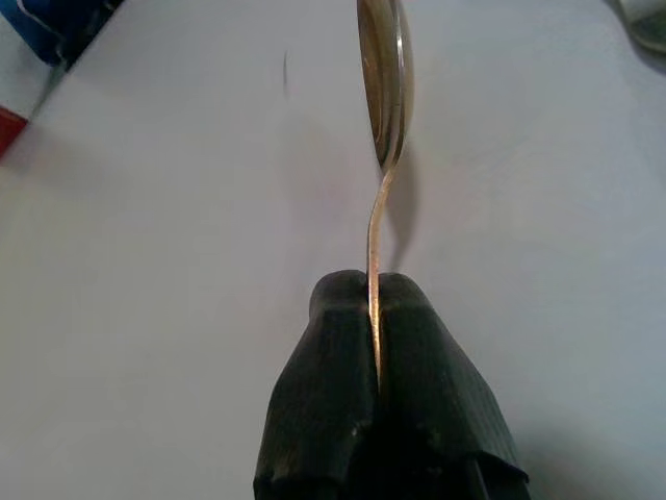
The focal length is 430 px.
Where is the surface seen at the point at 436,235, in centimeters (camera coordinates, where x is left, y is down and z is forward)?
(-2.5, -0.3, 10.7)

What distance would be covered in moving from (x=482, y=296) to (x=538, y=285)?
0.012 m

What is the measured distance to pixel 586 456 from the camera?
7.4cm

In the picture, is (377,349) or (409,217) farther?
(409,217)

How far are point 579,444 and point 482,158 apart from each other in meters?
0.067

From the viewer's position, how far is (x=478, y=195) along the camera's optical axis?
10.5 cm

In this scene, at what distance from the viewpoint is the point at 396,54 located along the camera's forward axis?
0.336 feet

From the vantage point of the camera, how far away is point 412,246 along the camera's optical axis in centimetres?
10.9

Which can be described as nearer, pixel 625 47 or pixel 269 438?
pixel 269 438

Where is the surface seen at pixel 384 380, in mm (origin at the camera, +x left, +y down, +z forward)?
(-7, 20, 65)

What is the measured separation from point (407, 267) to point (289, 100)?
84 millimetres

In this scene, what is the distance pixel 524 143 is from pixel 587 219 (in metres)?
0.025

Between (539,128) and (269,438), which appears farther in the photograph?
(539,128)

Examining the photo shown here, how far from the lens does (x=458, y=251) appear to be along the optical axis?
0.102m

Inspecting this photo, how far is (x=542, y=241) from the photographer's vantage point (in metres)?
0.094

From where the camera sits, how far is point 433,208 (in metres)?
0.109

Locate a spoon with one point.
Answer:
[383, 94]

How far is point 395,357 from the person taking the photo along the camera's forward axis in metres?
0.066
